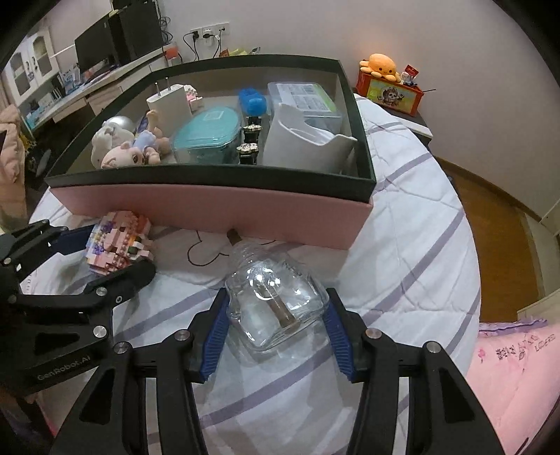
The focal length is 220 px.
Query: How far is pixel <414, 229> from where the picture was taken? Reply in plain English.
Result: That's 0.136 m.
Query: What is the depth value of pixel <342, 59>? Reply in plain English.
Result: That's 0.822 m.
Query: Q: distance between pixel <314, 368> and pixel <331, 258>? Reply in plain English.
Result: Around 0.065 m, point to point.
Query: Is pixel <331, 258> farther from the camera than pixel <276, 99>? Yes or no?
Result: no
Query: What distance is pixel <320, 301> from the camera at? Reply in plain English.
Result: Its depth is about 0.107 m.
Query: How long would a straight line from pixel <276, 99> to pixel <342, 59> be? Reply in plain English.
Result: Around 1.133 m.
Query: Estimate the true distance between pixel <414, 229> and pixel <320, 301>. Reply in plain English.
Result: Roughly 0.094 m.
